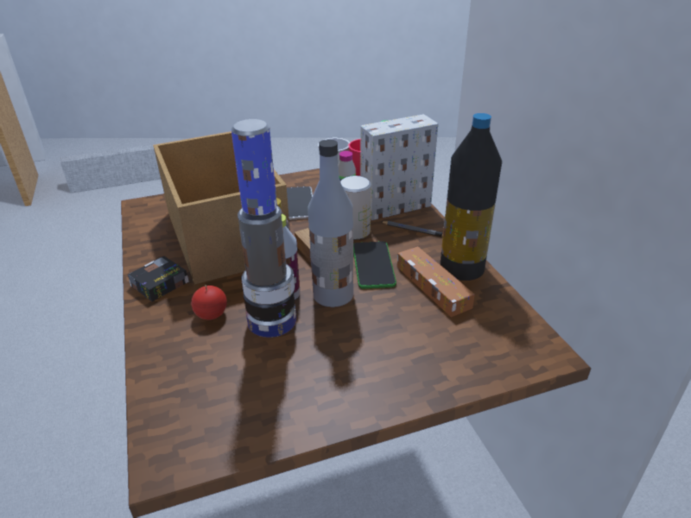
* **larger camera distance the spot at pixel (x=98, y=470) or the phone at (x=373, y=265):** The spot at pixel (x=98, y=470).
* **larger camera distance the spot at pixel (x=459, y=312) or the box at (x=399, y=164):** The box at (x=399, y=164).
* **larger camera distance the spot at pixel (x=558, y=435) or the can at (x=360, y=204):** The spot at pixel (x=558, y=435).
* **larger camera distance the spot at pixel (x=590, y=456) or the spot at pixel (x=338, y=262):** The spot at pixel (x=590, y=456).
* **larger camera distance the spot at pixel (x=167, y=224) or the spot at pixel (x=640, y=2):** The spot at pixel (x=167, y=224).
